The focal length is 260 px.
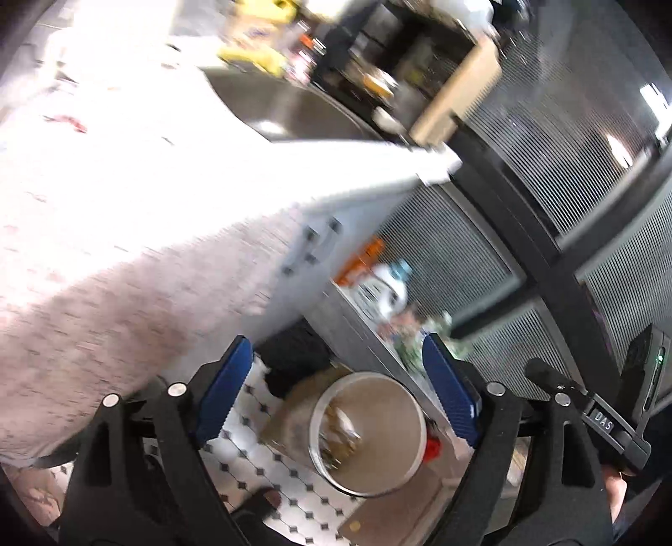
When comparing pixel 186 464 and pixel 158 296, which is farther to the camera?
pixel 158 296

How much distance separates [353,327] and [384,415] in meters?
0.508

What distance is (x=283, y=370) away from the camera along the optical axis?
3.395 ft

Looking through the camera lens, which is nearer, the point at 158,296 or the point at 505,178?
the point at 158,296

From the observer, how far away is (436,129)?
488 millimetres

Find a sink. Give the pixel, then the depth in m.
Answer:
(302, 113), 0.574 m

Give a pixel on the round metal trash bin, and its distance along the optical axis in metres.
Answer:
[390, 411], 0.490 metres

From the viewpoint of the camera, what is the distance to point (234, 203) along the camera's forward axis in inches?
8.54

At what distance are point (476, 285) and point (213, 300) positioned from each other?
2.494ft

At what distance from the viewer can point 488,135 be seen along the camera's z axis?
57.8 cm

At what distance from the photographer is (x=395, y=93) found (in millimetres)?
483

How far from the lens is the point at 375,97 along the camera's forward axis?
49.8cm

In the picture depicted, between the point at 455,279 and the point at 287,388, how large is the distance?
0.790 metres

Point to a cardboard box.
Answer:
(290, 408)

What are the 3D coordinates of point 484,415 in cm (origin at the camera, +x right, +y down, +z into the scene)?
(5.0, 4.9, 6.6)

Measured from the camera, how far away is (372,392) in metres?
0.500

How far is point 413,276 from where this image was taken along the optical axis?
89.1 cm

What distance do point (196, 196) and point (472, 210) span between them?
2.359ft

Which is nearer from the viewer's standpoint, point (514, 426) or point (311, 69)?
point (514, 426)

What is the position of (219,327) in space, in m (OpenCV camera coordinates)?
(-0.190, 0.096, 0.388)
